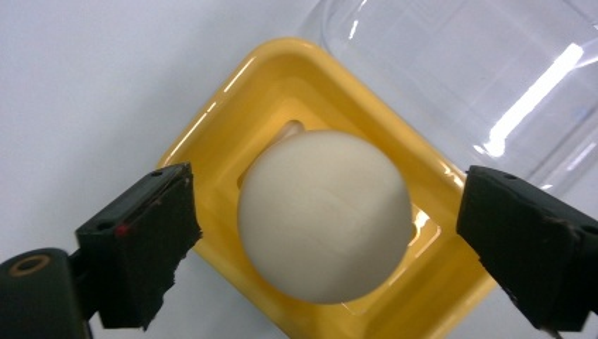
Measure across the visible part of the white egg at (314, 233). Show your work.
Physical size ≈ 6.0 cm
Opposite edges: (285, 293), (361, 140)
Size in the image = sqrt((361 - 285)^2 + (293 - 140)^2) = 171 px
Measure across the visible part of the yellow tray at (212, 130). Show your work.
Physical size ≈ 9.4 cm
Opposite edges: (254, 303), (410, 127)
Size in the image = sqrt((410 - 254)^2 + (303 - 127)^2) = 235 px
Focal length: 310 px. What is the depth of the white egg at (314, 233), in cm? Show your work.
Depth = focal length * physical size / size in the image = 310 * 6.0 / 171 = 10.9 cm
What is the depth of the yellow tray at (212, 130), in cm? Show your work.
Depth = focal length * physical size / size in the image = 310 * 9.4 / 235 = 12.4 cm
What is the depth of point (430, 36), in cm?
14.6
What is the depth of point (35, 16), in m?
0.161
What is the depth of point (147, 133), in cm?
16.0
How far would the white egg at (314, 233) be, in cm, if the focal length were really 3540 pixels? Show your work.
Depth = focal length * physical size / size in the image = 3540 * 6.0 / 171 = 124.2 cm
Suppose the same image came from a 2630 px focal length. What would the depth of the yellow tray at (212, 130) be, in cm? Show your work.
Depth = focal length * physical size / size in the image = 2630 * 9.4 / 235 = 105.2 cm
